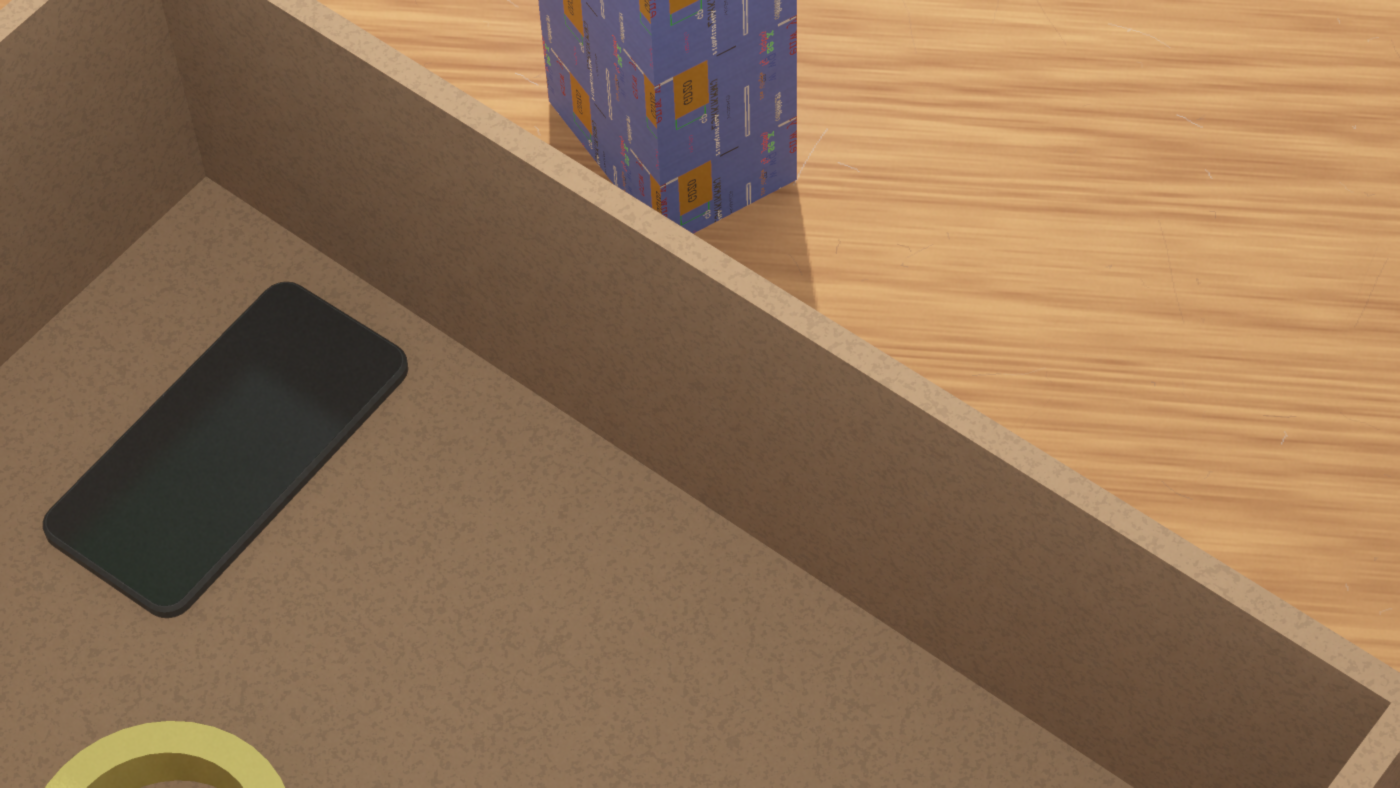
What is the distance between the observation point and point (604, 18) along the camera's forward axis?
1280 mm

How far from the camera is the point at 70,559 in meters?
1.28

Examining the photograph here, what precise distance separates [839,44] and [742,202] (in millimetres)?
103

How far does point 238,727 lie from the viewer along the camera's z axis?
1.23 m

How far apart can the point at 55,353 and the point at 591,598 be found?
0.26 m

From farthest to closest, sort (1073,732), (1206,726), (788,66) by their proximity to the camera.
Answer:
(788,66)
(1073,732)
(1206,726)

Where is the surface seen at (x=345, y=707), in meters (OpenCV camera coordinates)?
(-0.140, 0.124, 1.235)

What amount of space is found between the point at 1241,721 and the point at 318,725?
36.3 cm

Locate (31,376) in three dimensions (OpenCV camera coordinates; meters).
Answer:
(-0.284, -0.007, 1.326)

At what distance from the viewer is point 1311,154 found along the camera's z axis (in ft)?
4.52

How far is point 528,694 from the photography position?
1.24 m

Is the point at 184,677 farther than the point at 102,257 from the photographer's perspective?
No

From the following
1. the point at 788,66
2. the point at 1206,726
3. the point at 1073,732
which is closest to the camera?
the point at 1206,726

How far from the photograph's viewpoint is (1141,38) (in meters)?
1.42

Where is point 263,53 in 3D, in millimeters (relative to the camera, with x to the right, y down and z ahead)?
(-176, -137, 1256)

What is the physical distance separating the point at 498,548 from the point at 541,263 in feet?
0.41

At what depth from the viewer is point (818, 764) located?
1216mm

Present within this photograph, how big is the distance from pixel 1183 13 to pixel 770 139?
21.8cm

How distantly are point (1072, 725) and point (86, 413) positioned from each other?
43.4 centimetres

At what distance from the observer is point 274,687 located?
1.24 m

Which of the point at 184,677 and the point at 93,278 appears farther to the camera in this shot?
the point at 93,278

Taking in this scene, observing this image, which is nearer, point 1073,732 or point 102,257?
point 1073,732

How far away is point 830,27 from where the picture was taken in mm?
1426
